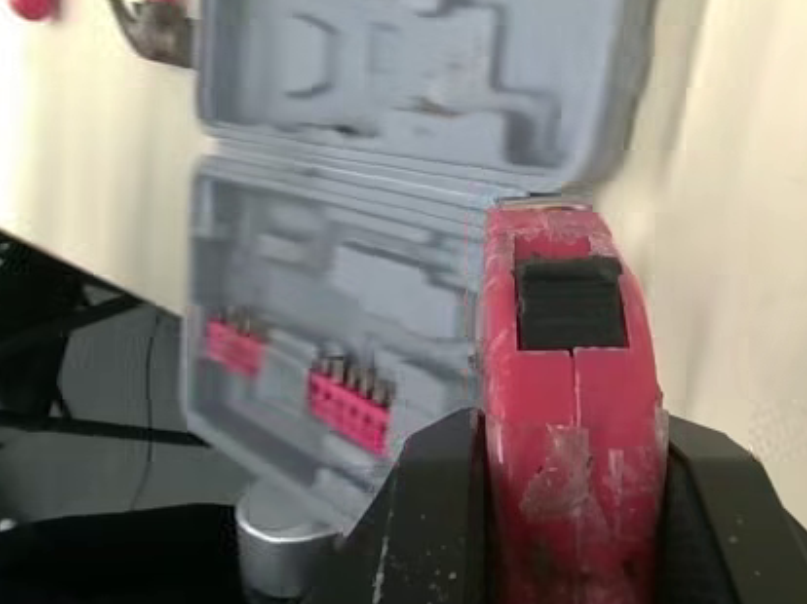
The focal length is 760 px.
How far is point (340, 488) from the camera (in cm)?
27.4
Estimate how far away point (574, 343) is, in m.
0.075
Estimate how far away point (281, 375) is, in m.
0.287
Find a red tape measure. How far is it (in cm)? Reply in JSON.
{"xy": [570, 468], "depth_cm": 7.2}
